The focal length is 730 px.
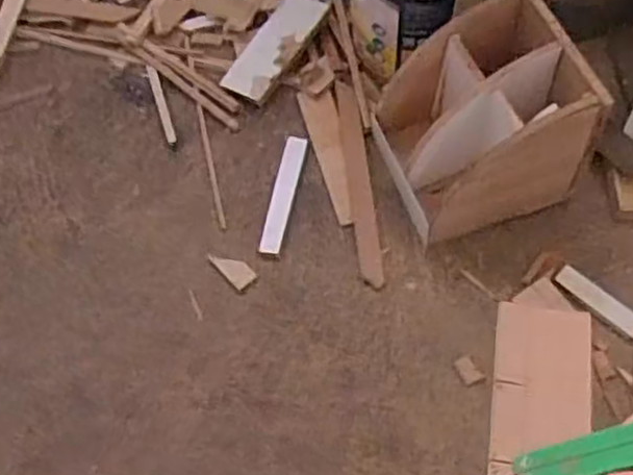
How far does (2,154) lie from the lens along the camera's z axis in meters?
1.55

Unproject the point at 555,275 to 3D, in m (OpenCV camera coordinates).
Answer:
(0.454, 0.072, 1.389)

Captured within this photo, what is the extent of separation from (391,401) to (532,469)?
952mm

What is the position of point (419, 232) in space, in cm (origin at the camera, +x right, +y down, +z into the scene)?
(20.2, -0.9, 144.3)

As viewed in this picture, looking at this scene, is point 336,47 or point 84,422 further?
point 336,47

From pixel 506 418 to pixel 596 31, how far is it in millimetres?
1649

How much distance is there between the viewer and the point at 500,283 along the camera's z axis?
139.9cm

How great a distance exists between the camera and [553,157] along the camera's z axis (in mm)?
1308

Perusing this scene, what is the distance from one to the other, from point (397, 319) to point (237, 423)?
1.150 ft

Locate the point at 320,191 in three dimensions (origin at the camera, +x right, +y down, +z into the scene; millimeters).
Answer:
(7, -93, 1473)

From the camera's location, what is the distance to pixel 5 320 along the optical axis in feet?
4.58

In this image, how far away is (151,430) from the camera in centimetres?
129.2

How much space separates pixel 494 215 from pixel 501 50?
31.4 cm

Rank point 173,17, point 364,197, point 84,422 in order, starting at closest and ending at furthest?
point 84,422 < point 364,197 < point 173,17

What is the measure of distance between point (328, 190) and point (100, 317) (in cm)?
50.8

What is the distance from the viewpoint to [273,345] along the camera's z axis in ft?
4.45

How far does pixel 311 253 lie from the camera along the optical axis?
1435 millimetres

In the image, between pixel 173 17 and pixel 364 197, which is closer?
pixel 364 197

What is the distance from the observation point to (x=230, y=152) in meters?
1.54

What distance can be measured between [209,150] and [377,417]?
0.64 meters

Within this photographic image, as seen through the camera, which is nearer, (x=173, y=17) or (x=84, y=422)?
(x=84, y=422)

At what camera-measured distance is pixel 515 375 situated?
56.2cm

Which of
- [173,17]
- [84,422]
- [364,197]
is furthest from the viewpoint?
[173,17]
